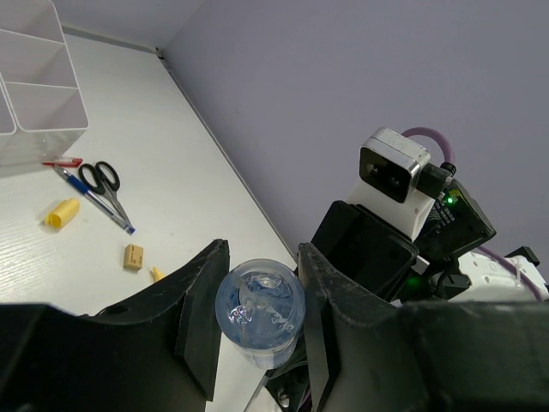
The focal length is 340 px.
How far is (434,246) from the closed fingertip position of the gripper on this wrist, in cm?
19.2

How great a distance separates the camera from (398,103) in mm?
717

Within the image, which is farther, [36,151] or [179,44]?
[179,44]

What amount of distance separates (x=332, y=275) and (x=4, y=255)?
39.6 cm

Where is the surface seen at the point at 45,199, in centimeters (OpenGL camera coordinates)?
(-29.1, 1.4, -41.8)

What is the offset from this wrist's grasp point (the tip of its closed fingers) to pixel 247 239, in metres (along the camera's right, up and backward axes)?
(-0.058, -0.044, -0.576)

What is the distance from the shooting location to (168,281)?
97 mm

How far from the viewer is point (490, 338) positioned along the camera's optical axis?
3.2 cm

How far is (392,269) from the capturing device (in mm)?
221

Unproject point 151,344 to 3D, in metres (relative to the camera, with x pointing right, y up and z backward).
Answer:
(-0.023, -0.024, -0.060)

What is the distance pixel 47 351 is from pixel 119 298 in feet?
1.439

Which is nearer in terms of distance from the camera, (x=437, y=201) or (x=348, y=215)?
(x=348, y=215)

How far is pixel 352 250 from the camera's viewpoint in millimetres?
238

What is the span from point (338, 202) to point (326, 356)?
0.187 m

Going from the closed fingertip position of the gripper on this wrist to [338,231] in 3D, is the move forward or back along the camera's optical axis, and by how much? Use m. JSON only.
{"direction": "forward", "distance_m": 0.088}

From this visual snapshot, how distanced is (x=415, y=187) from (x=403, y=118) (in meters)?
0.555

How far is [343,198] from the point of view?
0.814 meters

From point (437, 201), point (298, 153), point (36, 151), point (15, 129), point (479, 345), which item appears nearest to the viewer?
point (479, 345)

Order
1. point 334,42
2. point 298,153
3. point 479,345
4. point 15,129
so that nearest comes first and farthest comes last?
point 479,345, point 15,129, point 334,42, point 298,153

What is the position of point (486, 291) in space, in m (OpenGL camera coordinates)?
(0.242, -0.093, -0.383)

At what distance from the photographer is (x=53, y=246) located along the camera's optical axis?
0.395 m

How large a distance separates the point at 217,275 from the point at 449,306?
95 mm

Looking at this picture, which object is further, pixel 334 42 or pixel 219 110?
pixel 219 110

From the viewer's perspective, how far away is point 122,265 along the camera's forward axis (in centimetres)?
45.5

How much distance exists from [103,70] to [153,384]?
27.98 inches

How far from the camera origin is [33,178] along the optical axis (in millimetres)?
418

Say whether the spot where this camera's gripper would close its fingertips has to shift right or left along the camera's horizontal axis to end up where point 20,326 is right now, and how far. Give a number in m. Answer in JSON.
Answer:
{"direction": "left", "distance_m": 0.021}
